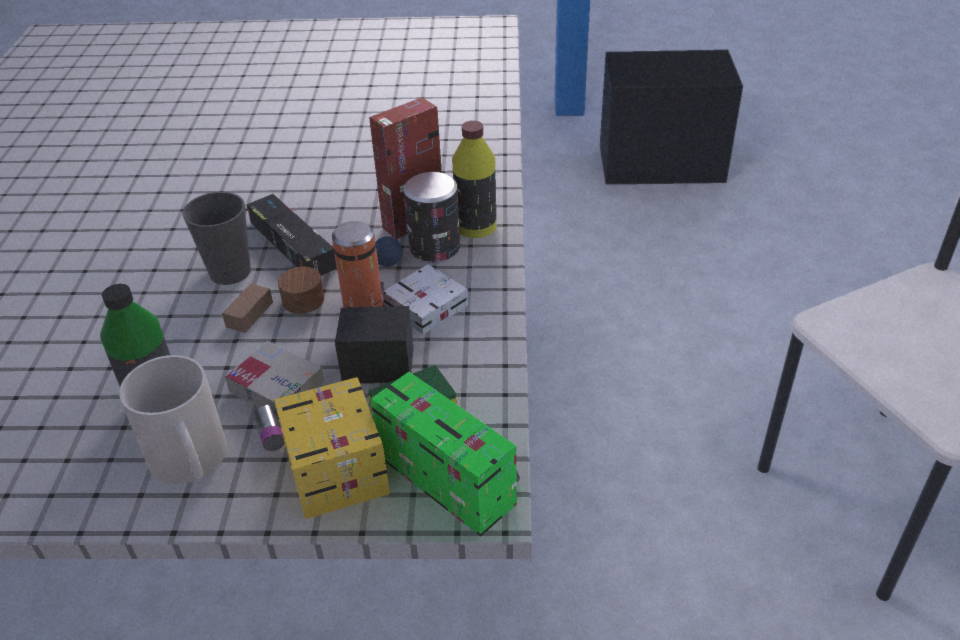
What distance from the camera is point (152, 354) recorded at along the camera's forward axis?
104.6 centimetres

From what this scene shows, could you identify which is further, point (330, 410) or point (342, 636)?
point (342, 636)

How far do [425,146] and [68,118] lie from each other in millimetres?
772

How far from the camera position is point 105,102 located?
1.720m

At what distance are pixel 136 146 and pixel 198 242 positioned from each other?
1.475 ft

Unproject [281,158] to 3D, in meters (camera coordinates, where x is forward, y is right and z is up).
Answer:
(1.553, -0.332, 0.270)

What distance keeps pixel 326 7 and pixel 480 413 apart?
142.25 inches

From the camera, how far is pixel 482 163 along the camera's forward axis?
129.1 cm

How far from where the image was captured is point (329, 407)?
100.3cm

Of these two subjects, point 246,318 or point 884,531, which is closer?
point 246,318

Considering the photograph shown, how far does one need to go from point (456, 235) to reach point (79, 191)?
64.4 centimetres

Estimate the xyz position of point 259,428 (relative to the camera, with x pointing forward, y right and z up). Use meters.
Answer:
(1.069, -0.254, -0.125)

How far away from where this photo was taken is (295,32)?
1.928 m

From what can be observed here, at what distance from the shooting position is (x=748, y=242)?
284.5cm

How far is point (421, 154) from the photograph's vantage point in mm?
1314

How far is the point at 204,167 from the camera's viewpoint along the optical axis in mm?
1539

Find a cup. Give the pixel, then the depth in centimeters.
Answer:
(222, 238), 124.0 centimeters

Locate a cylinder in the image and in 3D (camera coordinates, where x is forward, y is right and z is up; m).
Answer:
(301, 290), at (1.230, -0.237, 0.039)

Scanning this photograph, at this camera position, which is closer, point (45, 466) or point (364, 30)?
point (45, 466)
